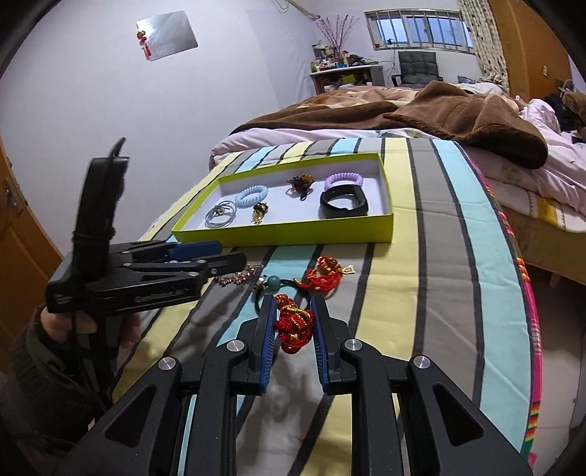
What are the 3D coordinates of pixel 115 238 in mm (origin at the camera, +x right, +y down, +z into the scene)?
(-1052, -45, 1044)

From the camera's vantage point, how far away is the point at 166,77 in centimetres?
96.4

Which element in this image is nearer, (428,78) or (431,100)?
(431,100)

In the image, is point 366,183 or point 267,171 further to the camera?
point 267,171

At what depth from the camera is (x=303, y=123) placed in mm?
749

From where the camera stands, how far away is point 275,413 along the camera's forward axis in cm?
12.1

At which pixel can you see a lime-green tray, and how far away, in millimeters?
(286, 234), 233 millimeters

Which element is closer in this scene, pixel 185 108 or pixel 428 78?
pixel 185 108

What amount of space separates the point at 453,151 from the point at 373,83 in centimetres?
219.8

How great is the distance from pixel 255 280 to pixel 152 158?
1336 mm

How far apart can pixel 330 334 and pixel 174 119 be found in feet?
5.091

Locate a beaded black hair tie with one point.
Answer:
(273, 284)

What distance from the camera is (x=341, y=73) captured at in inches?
78.05

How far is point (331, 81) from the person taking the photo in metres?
2.111

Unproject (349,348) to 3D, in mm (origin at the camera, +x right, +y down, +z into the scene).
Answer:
(21, 37, 73)

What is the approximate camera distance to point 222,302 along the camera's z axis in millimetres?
210

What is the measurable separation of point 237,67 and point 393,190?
1805 mm

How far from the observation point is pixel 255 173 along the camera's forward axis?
36.0 centimetres

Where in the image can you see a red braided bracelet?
[295,324]

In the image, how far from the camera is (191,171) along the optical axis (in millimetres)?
1362
